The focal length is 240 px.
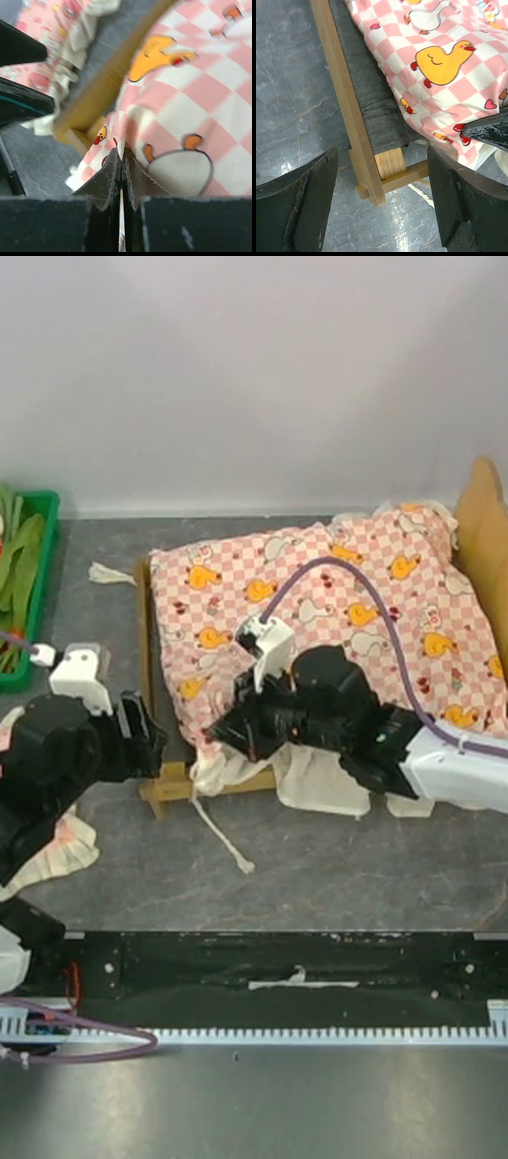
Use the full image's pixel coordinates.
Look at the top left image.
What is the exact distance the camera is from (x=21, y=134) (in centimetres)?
39.8

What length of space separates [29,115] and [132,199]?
4.17 inches

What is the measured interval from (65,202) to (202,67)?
12.3 cm

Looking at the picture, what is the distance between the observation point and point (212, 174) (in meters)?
0.121

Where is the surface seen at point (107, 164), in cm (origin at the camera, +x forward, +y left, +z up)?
(11.7, 0.9, -1.9)

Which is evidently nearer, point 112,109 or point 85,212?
point 85,212

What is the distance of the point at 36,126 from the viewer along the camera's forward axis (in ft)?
1.159

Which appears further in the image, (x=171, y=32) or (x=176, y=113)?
(x=171, y=32)

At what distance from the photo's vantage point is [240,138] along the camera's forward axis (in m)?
0.123

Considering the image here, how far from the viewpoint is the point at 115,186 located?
91 mm

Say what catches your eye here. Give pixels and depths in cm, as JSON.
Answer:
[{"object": "small pink frilled pillow", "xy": [65, 23], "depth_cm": 34.5}, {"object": "frame rail", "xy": [107, 83], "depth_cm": 22.4}]

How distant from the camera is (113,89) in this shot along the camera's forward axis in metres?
0.232

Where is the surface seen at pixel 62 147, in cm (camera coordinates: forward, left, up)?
(35.5, 9.7, -3.3)

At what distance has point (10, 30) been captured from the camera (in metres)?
0.178

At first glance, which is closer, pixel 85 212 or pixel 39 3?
pixel 85 212

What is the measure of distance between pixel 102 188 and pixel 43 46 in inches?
6.08

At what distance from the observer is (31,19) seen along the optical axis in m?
0.355
